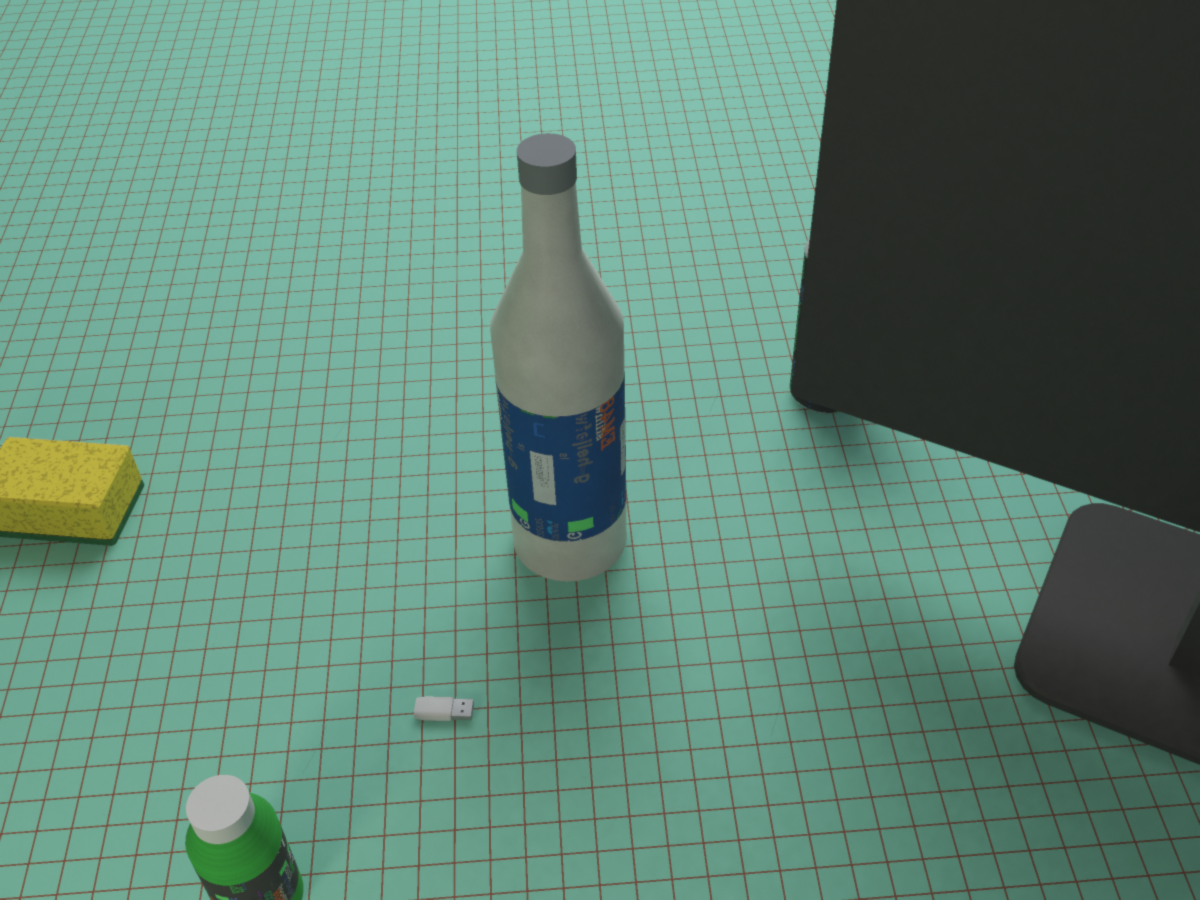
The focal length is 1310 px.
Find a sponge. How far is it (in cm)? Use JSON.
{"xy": [66, 490], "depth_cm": 85.9}
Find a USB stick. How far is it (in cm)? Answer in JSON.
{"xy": [443, 709], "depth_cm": 77.4}
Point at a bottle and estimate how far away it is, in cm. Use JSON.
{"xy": [239, 844], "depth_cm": 63.5}
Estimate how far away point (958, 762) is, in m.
0.749
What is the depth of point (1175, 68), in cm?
57.7
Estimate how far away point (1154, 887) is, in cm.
69.5
